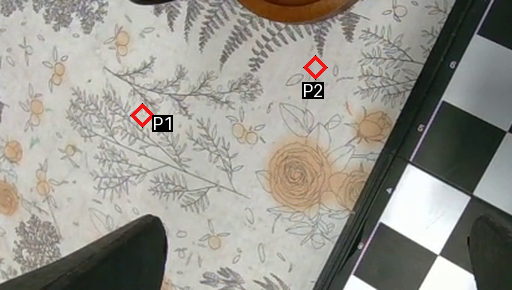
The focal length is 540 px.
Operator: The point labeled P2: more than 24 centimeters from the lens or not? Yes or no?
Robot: yes
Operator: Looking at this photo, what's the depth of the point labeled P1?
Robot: 37.6 centimeters
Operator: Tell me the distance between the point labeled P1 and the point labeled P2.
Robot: 12.9 centimeters
